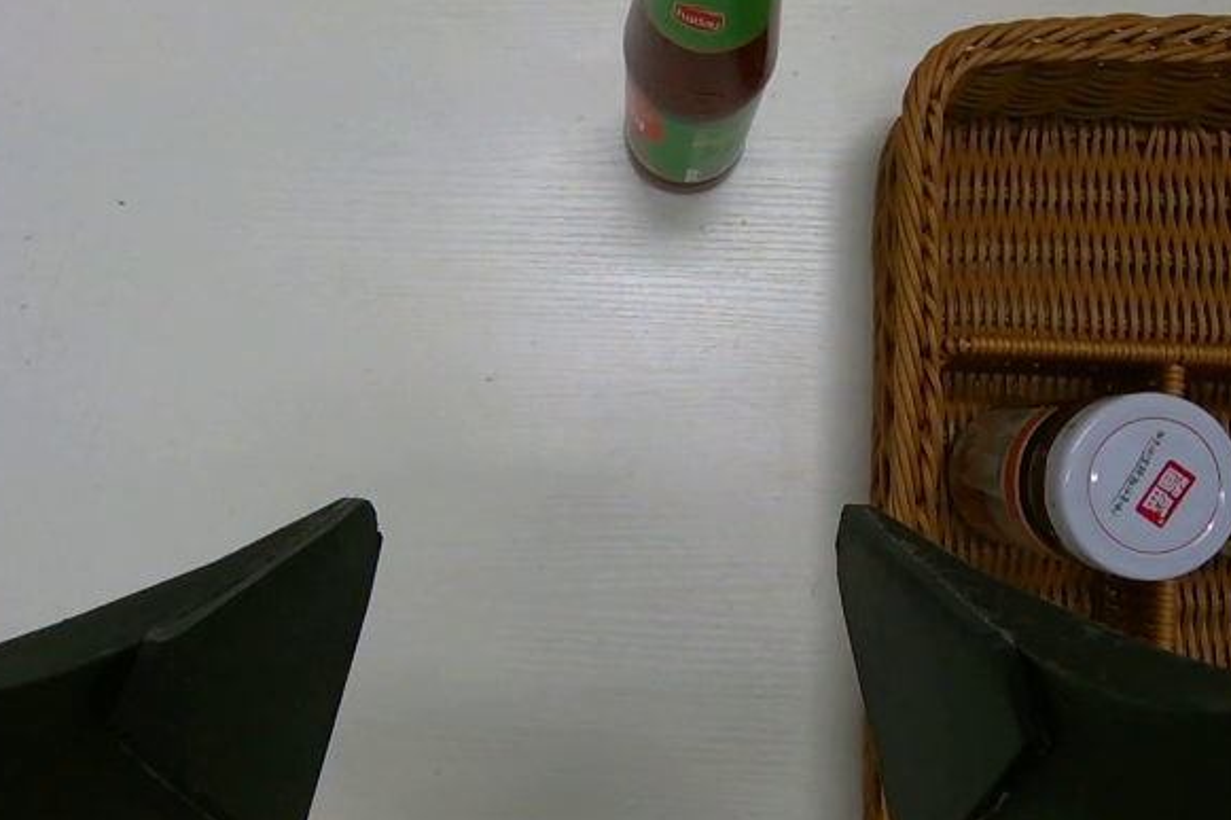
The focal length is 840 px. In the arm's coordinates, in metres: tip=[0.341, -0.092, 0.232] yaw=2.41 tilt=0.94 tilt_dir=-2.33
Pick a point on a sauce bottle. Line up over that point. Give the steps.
Sauce bottle: at (706, 1)
Where the gripper would land: (606, 494)
Gap right in the image ≈ 0.028 m
Gap up in the image ≈ 0.137 m
Image right, in the arm's axes = (cos(yaw), sin(yaw)) = (cos(2.41), sin(2.41)) = (-0.744, 0.668)
Image up, in the arm's axes = (-sin(yaw), cos(yaw)) = (-0.668, -0.744)
Move = gap right * image right + gap up * image up = 0.028 * (-0.744, 0.668) + 0.137 * (-0.668, -0.744) = (-0.112, -0.083) m
Goal = tip + move = (0.341, -0.092) + (-0.112, -0.083) = (0.229, -0.175) m
Distance to move = sqrt((-0.112)^2 + (-0.083)^2) = 0.139 m
Lined up before the move (within 0.02 m)? 0.139 >= 0.02, so no
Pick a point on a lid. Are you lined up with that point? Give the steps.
Lid: at (1145, 467)
Where the gripper would land: (606, 494)
Gap right in the image ≈ 0.176 m
Gap up in the image ≈ 0.010 m
Image right, in the arm's axes = (cos(yaw), sin(yaw)) = (cos(2.41), sin(2.41)) = (-0.744, 0.668)
Image up, in the arm's axes = (-sin(yaw), cos(yaw)) = (-0.668, -0.744)
Move = gap right * image right + gap up * image up = 0.176 * (-0.744, 0.668) + 0.010 * (-0.668, -0.744) = (-0.138, 0.110) m
Goal = tip + move = (0.341, -0.092) + (-0.138, 0.110) = (0.203, 0.018) m
Distance to move = sqrt((-0.138)^2 + 0.110^2) = 0.176 m
Lined up (within 0.02 m)? 0.176 >= 0.02, so no
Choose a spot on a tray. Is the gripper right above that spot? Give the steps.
Tray: at (1102, 217)
Where the gripper would land: (606, 494)
Gap right in the image ≈ 0.220 m
Gap up in the image ≈ 0.123 m
Image right, in the arm's axes = (cos(yaw), sin(yaw)) = (cos(2.41), sin(2.41)) = (-0.744, 0.668)
Image up, in the arm's axes = (-sin(yaw), cos(yaw)) = (-0.668, -0.744)
Move = gap right * image right + gap up * image up = 0.220 * (-0.744, 0.668) + 0.123 * (-0.668, -0.744) = (-0.246, 0.055) m
Goal = tip + move = (0.341, -0.092) + (-0.246, 0.055) = (0.095, -0.037) m
Distance to move = sqrt((-0.246)^2 + 0.055^2) = 0.252 m
Lined up (within 0.02 m)? 0.252 >= 0.02, so no
